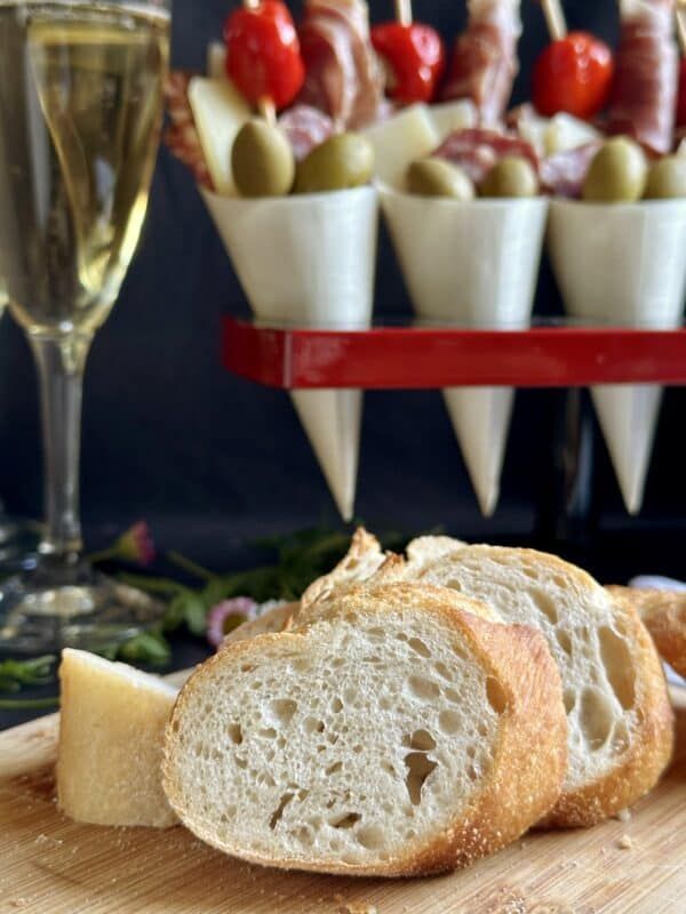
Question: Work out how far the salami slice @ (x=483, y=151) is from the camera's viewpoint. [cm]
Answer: approx. 67.5 cm

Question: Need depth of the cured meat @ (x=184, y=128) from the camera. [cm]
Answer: approx. 68.0 cm

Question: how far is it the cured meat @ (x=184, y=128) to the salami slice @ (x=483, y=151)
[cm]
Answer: approx. 10.1 cm

